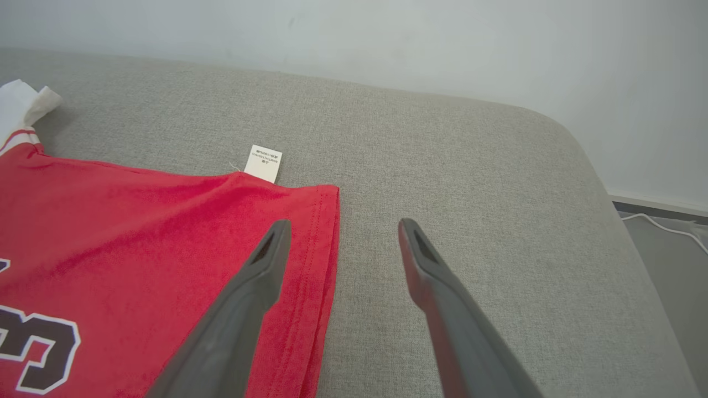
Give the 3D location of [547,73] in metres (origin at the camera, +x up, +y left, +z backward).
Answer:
(0.204, -0.322, -0.440)

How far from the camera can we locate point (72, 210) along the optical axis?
0.191 m

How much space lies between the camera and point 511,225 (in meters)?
0.243

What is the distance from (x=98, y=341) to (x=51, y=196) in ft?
0.405

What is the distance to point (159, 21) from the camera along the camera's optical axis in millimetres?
428

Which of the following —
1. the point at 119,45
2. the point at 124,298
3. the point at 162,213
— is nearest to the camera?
the point at 124,298

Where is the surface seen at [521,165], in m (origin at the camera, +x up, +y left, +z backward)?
(0.035, -0.182, -0.293)

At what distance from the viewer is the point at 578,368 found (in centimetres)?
18.8

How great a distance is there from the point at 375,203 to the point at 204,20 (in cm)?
43.1

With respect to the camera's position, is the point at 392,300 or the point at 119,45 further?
the point at 119,45

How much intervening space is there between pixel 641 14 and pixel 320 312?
57.0 cm

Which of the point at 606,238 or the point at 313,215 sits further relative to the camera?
the point at 606,238

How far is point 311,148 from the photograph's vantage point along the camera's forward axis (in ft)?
0.850

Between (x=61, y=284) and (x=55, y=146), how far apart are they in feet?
0.461

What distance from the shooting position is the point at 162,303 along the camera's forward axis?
168mm

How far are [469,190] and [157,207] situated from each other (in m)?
0.261

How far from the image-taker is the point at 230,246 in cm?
19.2

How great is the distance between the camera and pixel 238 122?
10.60 inches

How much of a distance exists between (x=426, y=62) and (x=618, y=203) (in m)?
0.644

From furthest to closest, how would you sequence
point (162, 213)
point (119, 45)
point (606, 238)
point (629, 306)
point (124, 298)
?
point (119, 45), point (606, 238), point (629, 306), point (162, 213), point (124, 298)

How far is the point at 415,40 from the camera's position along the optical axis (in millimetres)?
420

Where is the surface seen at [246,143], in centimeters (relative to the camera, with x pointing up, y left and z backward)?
(5.0, 10.0, -25.3)

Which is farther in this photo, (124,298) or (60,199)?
(60,199)
